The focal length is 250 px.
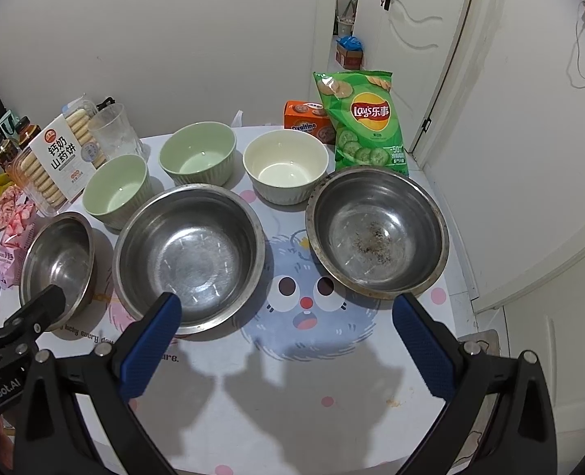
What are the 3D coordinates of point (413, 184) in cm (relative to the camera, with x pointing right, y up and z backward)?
(16.8, 7.2, -31.5)

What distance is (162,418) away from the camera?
205 millimetres

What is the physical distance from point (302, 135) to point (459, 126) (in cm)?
112.8

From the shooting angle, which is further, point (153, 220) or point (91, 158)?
point (91, 158)

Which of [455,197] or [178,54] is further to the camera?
[455,197]

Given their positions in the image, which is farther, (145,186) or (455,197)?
(455,197)

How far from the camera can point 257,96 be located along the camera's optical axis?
3.061 ft

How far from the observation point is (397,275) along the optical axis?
0.303m

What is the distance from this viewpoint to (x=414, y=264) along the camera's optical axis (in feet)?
0.982

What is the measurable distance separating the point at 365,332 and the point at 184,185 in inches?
11.36

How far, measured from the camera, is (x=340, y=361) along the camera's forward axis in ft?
0.836

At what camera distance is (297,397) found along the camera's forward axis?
0.767ft

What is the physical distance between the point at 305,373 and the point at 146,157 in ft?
1.438

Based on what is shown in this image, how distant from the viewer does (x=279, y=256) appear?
1.032 feet

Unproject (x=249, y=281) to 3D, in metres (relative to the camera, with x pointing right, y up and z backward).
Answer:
(-0.042, -0.044, -0.245)

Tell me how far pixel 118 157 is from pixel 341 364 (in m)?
0.430

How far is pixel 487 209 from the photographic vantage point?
895 millimetres

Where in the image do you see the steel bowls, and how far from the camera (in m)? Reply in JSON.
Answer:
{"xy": [190, 253], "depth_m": 0.310}
